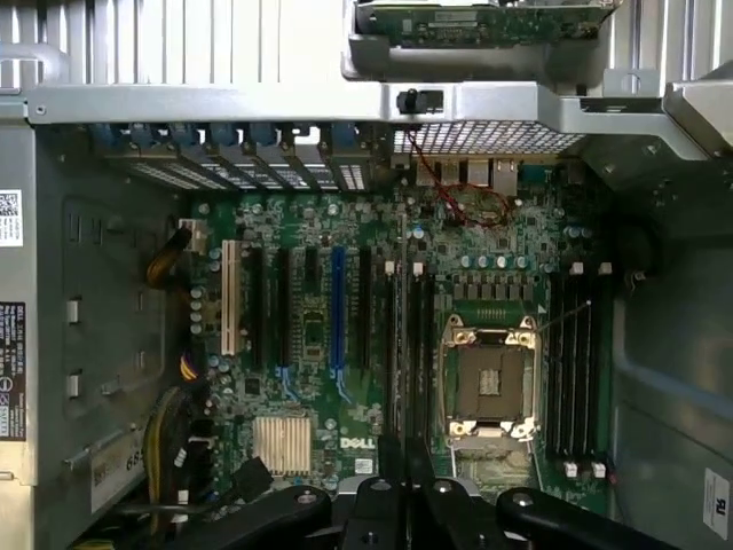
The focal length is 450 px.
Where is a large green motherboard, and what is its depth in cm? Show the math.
Pixel: (355, 317)
Edge pixels: (192, 339), (608, 339)
Apparent size = 608 - 192 = 416 px
True size ≈ 32.0 cm
Distance = focal length * true size / apparent size = 450 * 32.0 / 416 = 34.6 cm
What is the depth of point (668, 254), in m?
0.28
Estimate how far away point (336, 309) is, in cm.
34.0
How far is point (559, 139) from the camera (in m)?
0.27
